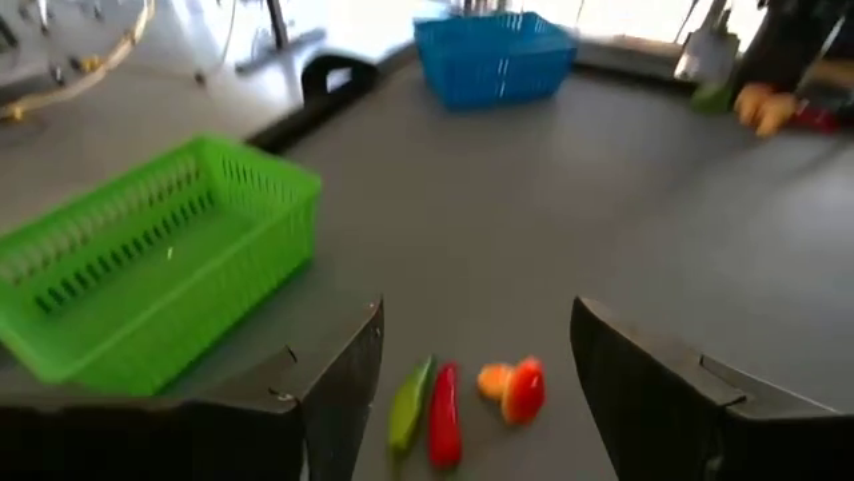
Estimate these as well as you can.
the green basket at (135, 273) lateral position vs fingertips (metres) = left: 0.20
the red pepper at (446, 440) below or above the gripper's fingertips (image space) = below
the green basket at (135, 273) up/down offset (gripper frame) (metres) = down: 0.05
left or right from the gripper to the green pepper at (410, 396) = left
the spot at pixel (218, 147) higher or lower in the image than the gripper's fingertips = higher
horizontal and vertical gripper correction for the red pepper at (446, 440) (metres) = left: 0.00; down: 0.09
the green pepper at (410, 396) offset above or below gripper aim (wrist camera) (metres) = down: 0.08
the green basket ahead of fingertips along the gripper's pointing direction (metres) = 0.15
